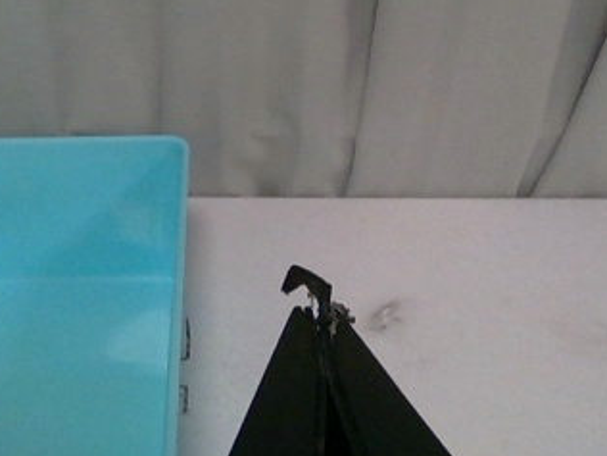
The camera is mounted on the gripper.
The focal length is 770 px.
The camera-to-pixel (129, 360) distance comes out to 44 centimeters.
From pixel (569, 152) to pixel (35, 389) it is 40 centimeters.
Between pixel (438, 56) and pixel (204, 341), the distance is 24 centimeters.
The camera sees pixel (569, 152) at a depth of 58 centimeters.
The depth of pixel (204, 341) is 46 centimeters.
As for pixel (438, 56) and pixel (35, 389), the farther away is pixel (438, 56).
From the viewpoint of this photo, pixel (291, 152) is 56 centimeters away.
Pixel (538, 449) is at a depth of 42 centimeters.
